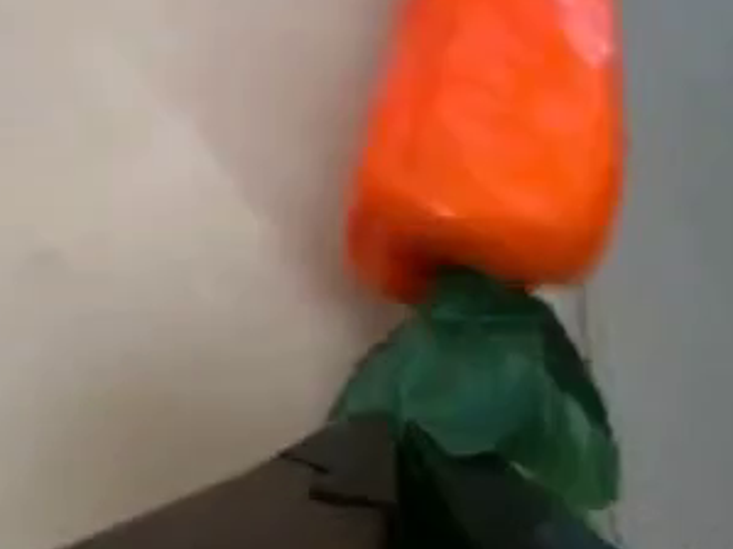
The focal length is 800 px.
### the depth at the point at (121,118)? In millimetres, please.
Approx. 134 mm.

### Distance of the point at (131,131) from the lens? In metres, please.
Approx. 0.13 m.

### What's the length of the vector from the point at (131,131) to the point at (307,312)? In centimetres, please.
Approx. 4 cm.

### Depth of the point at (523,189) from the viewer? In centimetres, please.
Approx. 11 cm.

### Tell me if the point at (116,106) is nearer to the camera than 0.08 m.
Nope.

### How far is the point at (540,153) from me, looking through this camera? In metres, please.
Approx. 0.12 m.

